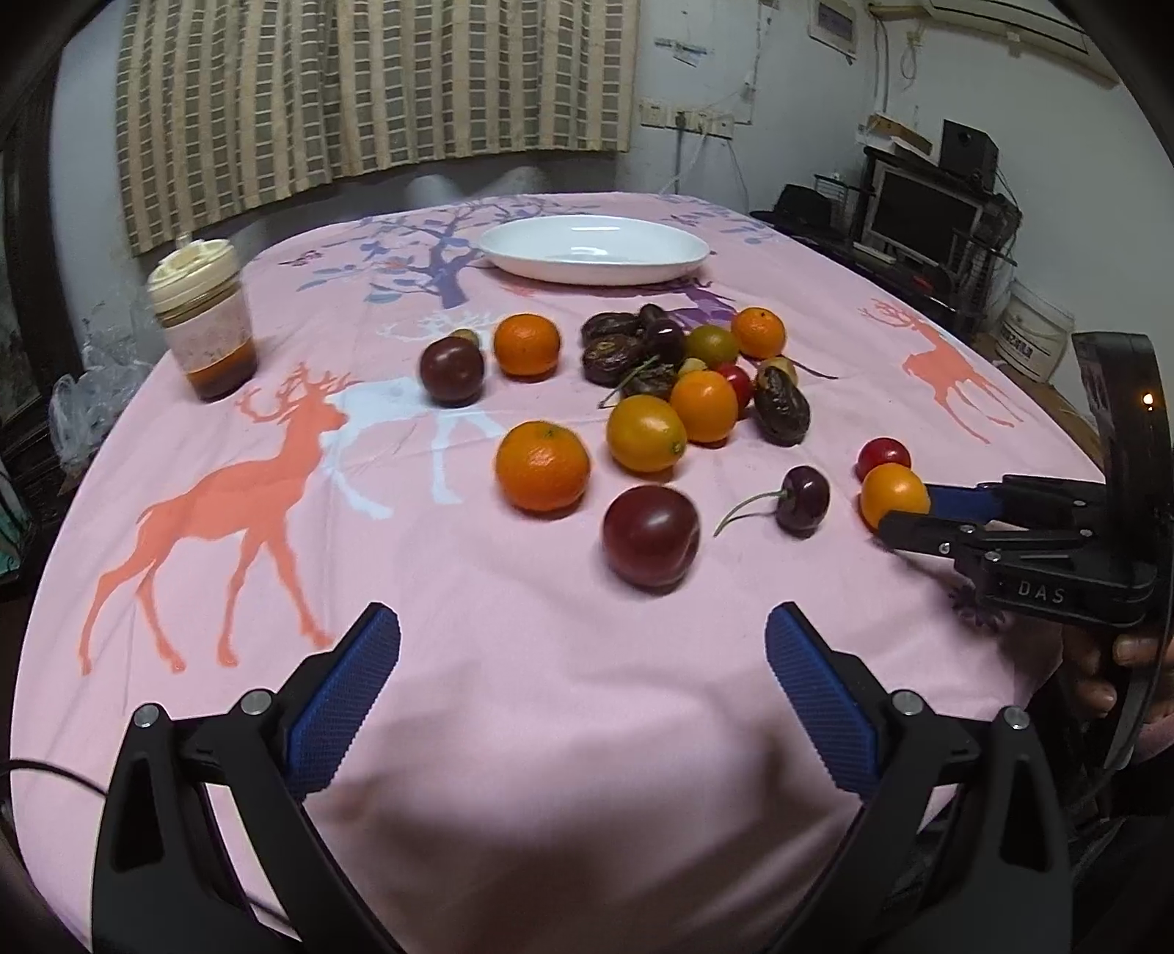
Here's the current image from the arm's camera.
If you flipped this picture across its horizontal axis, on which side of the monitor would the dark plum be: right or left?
left
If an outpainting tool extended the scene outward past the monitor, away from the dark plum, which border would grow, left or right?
right
